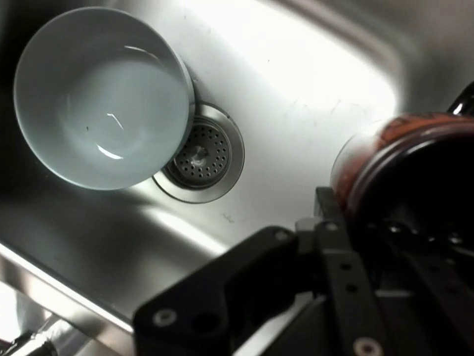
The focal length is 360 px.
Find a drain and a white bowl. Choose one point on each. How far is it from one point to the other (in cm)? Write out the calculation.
Drain: pixel (199, 176), depth ≈ 41.4 cm
White bowl: pixel (104, 89), depth ≈ 41.1 cm
Offset in the image plane ≈ 14.5 cm
Depth offset = 41.4 − 41.1 = 0.3 cm
Total distance = √(offset in the image plane² + depth offset²) = √(14.5² + 0.3²) = 14.5 cm
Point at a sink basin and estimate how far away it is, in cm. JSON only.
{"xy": [311, 67], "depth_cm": 38.5}
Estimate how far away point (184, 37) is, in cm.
39.9
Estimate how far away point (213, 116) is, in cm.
40.5
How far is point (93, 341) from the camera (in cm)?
33.6
